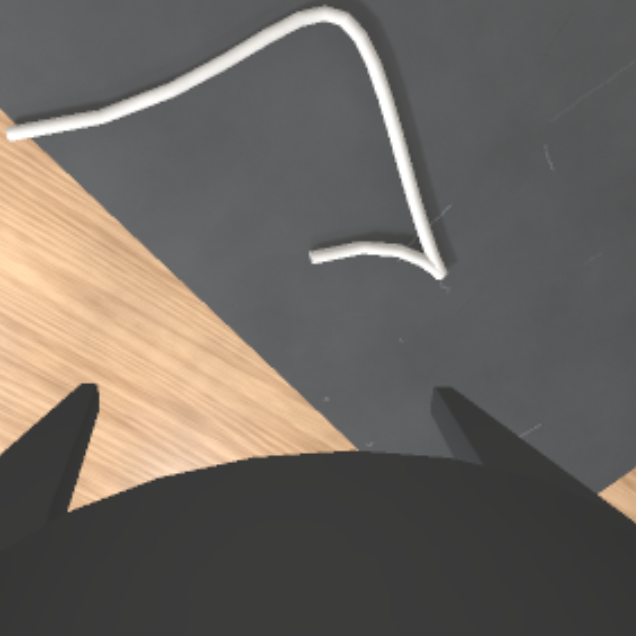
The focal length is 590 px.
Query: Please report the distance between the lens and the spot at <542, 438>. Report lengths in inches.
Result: 15.0 in.
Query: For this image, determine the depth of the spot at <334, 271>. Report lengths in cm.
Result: 30.6 cm.
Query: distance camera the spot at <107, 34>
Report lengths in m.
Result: 0.232 m.
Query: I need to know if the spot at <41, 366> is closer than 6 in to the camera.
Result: No.
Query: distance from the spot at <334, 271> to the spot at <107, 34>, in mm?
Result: 159 mm.
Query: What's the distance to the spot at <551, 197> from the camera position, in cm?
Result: 31.1 cm.
